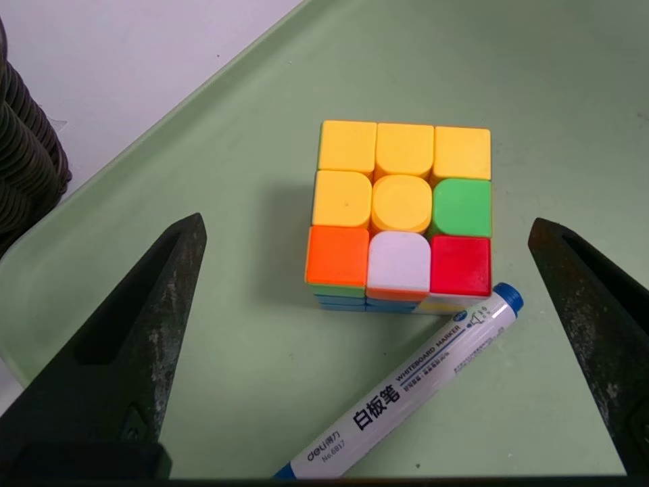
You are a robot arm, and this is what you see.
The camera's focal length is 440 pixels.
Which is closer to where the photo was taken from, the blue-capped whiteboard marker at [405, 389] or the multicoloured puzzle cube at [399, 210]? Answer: the multicoloured puzzle cube
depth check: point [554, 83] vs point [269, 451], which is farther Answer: point [554, 83]
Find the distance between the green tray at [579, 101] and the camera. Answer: 20.1cm
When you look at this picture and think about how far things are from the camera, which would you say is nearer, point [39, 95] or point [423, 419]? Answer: point [423, 419]
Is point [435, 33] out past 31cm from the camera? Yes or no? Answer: no
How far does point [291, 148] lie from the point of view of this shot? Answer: 20.5cm
